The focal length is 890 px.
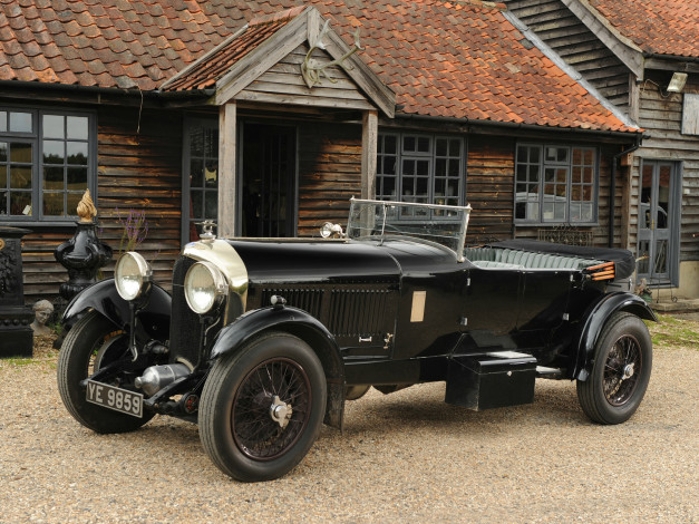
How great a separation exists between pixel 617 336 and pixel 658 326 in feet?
18.5

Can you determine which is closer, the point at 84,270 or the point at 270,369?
the point at 270,369

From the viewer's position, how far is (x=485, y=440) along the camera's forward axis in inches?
215

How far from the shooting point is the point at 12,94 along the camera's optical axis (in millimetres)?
9305

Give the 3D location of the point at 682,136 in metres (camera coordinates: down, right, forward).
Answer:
(-2.01, 5.35, 14.20)

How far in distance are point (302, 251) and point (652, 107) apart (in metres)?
10.4

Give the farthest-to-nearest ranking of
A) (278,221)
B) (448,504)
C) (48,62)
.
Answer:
(278,221) → (48,62) → (448,504)

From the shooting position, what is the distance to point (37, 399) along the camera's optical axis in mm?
6207

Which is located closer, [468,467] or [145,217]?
[468,467]

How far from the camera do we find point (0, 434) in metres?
5.26

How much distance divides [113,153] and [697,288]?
9.81 m

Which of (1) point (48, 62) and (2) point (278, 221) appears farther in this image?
(2) point (278, 221)

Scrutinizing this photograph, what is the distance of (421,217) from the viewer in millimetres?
5762

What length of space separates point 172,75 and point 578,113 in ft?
20.8

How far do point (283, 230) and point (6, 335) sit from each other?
461cm

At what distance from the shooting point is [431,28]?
1404 cm

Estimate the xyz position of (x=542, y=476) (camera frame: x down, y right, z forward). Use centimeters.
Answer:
(115, 103, 474)

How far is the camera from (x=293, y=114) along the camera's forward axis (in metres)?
11.0

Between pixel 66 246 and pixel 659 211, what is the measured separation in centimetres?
970

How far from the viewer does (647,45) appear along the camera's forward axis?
527 inches

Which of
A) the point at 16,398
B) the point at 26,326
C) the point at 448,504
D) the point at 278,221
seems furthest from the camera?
the point at 278,221

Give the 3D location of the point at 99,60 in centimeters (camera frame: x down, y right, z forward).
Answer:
(-229, -284, 1005)

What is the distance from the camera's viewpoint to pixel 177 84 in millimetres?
9781
